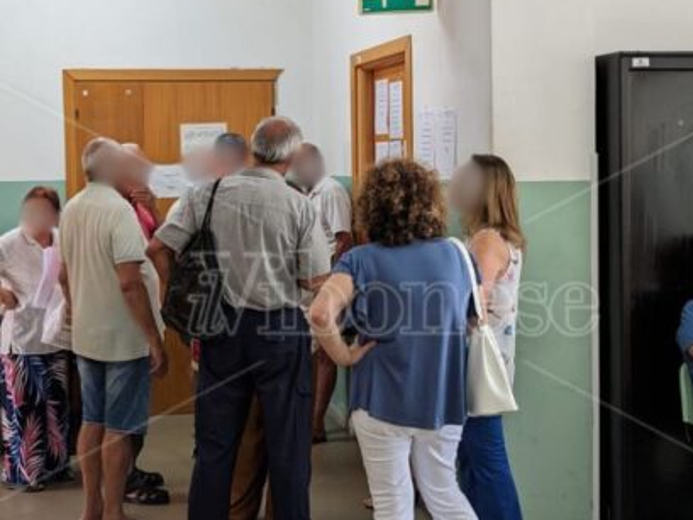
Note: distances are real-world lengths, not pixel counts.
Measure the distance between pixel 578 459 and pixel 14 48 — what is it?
164 inches

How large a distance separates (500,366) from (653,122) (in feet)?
4.09

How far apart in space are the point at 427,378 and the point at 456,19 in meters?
1.86

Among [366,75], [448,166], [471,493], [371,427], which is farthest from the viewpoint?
[366,75]

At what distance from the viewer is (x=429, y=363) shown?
3233mm

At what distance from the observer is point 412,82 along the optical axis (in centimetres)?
521

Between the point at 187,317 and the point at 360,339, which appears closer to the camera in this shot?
the point at 360,339

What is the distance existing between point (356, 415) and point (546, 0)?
178 centimetres

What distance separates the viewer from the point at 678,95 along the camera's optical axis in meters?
4.18

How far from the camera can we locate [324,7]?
6.68m

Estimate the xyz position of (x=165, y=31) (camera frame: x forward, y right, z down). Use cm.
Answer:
(683, -107, -135)

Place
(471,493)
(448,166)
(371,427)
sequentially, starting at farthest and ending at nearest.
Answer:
(448,166) → (471,493) → (371,427)

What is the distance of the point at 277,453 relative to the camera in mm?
3911

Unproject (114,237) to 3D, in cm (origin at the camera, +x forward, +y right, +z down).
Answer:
(430, -86, -8)

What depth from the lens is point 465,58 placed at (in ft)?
14.7

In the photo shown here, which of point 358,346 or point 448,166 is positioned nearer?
point 358,346

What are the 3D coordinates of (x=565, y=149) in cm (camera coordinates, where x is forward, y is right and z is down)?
(421, 80, -40)

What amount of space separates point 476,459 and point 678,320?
0.99m

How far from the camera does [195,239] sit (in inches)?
155

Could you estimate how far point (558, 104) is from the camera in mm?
4201

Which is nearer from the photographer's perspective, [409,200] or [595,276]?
[409,200]

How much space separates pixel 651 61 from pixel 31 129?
3.91 metres

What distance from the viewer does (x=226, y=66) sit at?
6.90 metres
